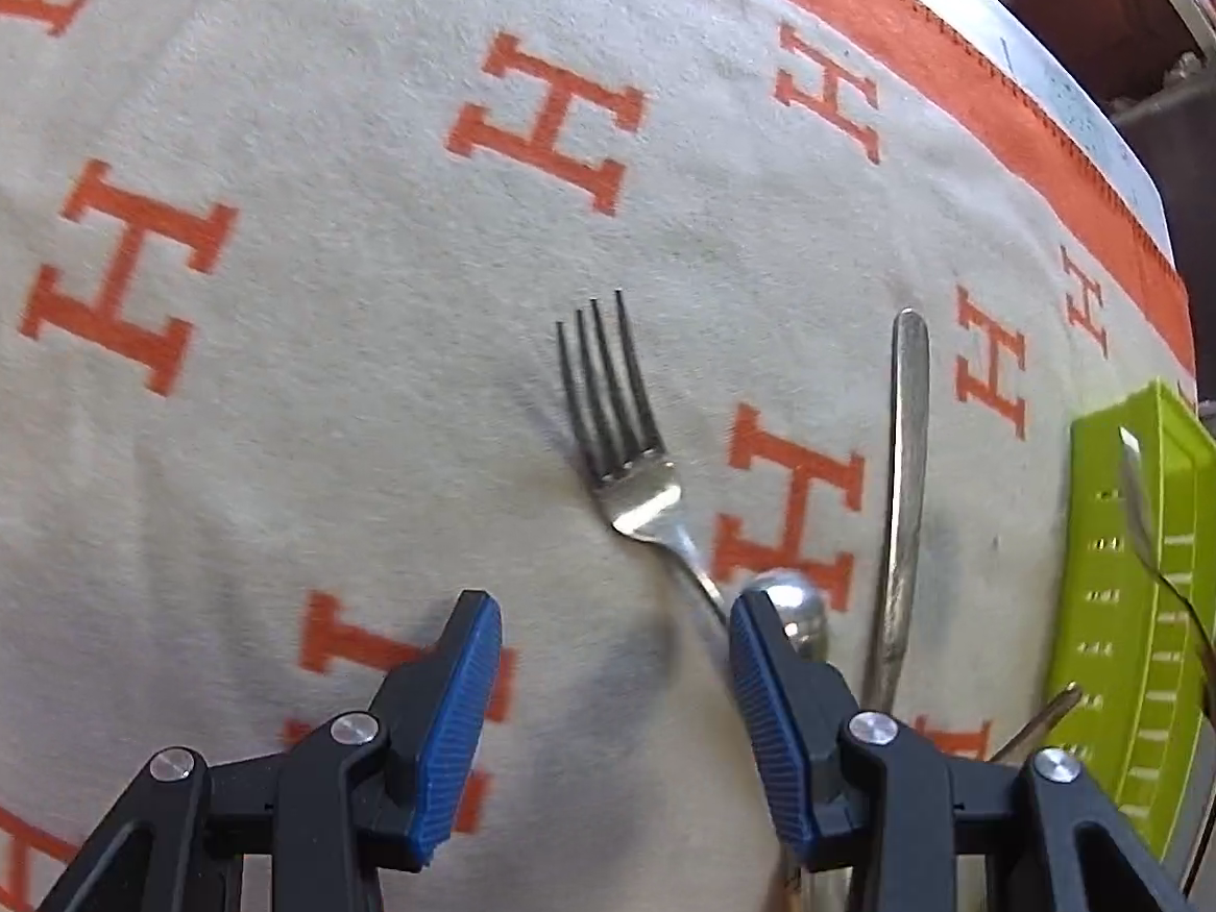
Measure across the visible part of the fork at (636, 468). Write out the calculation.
True size ≈ 2.0 cm
Endpoints: (589, 484), (669, 458)
Size in pixels = sqrt((669 - 589)^2 + (484 - 458)^2) = 84 px
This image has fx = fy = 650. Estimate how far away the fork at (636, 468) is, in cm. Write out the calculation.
Depth = focal length * true size / size in pixels = 650 * 2.0 / 84 = 15.5 cm
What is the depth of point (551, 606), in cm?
13.6
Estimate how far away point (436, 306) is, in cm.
13.5
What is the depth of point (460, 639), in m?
0.104
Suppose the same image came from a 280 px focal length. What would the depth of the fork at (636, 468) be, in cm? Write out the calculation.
Depth = focal length * true size / size in pixels = 280 * 2.0 / 84 = 6.7 cm
